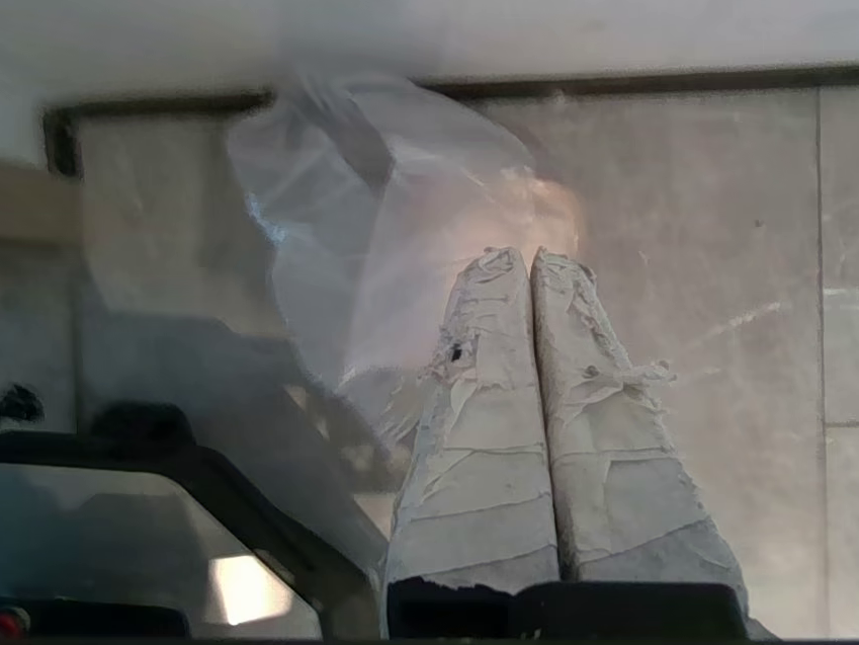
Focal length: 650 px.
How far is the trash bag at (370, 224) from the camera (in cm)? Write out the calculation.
Physical size: about 22.8 cm
Edges: (283, 315), (476, 114)
Apparent size = sqrt((476 - 283)^2 + (315 - 114)^2) = 279 px
Distance from the camera = focal length * physical size / apparent size = 650 * 22.8 / 279 = 53.1 cm
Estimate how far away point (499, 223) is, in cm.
52.2
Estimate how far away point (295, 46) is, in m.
0.574
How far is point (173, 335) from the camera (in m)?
0.733
